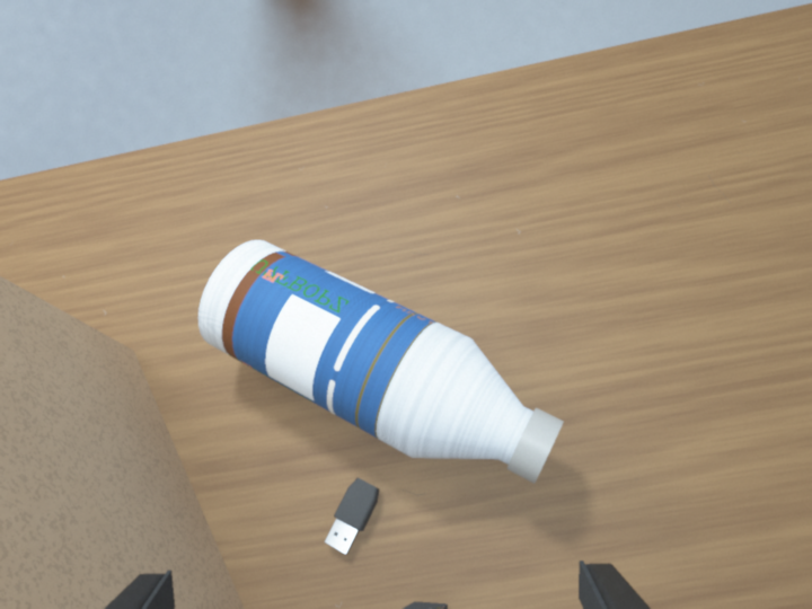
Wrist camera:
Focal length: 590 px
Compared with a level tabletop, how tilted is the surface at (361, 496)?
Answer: 3 degrees
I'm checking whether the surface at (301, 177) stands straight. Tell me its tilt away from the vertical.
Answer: 90 degrees
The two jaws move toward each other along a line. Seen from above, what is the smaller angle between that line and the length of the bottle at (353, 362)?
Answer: 31 degrees
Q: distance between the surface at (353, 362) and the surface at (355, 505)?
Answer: 8 centimeters
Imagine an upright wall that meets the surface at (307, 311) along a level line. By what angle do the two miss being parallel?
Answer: 87 degrees
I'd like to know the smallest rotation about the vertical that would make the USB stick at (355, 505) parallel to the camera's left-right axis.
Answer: 63 degrees
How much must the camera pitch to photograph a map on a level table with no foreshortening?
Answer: 24 degrees
